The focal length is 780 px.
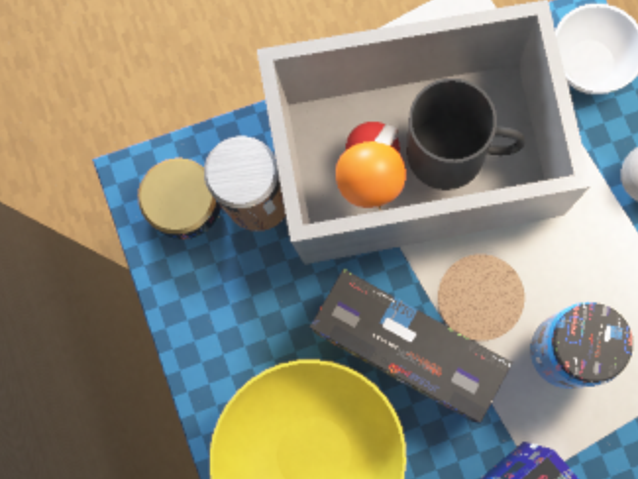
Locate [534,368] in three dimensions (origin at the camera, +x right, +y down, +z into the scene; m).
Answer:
(0.237, 0.141, 0.823)

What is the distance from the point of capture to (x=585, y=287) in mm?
843

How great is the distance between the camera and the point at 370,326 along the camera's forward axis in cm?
78.4

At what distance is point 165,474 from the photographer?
117.6 centimetres

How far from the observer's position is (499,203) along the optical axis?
0.750 m

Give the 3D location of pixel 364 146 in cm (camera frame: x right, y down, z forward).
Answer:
(4.6, -9.0, 76.8)

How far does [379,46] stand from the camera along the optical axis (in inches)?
31.72

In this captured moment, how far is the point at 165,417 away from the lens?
129.2 cm

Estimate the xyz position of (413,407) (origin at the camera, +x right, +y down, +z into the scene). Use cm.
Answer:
(10.4, 18.4, 83.4)

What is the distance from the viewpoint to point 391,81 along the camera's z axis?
0.895m

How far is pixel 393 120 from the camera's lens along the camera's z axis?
901mm

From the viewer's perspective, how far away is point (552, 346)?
72.8 cm
